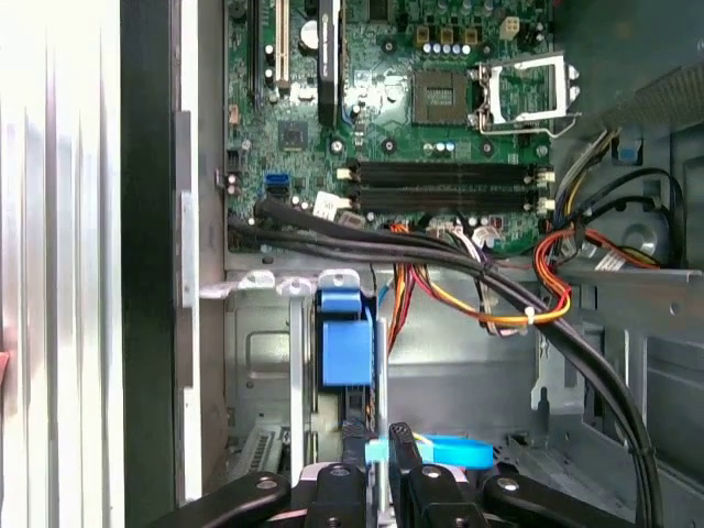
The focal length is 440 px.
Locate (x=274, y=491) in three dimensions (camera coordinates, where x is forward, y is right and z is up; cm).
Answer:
(10.1, -1.8, -5.2)

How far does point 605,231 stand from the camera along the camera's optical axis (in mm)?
348

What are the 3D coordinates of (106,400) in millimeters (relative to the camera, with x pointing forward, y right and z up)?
(328, -188, -101)

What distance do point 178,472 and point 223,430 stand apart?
141 millimetres

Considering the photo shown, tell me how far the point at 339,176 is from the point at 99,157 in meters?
0.185

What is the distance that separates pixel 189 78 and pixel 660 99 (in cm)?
27.2

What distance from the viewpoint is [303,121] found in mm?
320

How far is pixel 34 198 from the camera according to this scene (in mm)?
324

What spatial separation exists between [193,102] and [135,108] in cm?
2.1

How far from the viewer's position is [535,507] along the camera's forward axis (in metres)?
0.098

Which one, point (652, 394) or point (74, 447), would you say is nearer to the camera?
point (652, 394)

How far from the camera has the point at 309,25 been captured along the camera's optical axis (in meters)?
0.314

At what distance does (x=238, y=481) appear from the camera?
0.106 meters

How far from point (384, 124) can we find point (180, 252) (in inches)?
8.15

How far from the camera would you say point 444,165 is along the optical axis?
1.058 ft

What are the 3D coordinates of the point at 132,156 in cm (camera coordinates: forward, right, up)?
(16.1, -8.2, 4.2)

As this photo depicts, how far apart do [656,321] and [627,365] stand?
0.035 meters

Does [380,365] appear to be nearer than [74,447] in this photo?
Yes

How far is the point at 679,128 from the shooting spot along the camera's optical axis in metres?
0.321

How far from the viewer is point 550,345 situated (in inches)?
11.49

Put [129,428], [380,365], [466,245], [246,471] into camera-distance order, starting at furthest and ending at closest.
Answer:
[466,245]
[246,471]
[380,365]
[129,428]

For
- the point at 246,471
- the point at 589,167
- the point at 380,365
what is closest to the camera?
the point at 380,365
